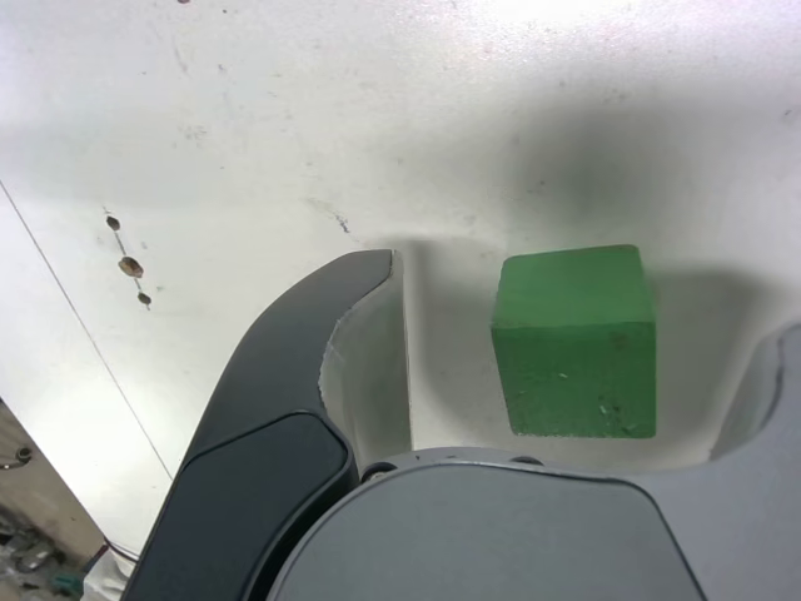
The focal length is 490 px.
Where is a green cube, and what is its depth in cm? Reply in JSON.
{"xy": [575, 337], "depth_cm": 12.0}
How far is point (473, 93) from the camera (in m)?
0.13
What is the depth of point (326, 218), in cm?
17.0
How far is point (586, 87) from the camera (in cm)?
12.6
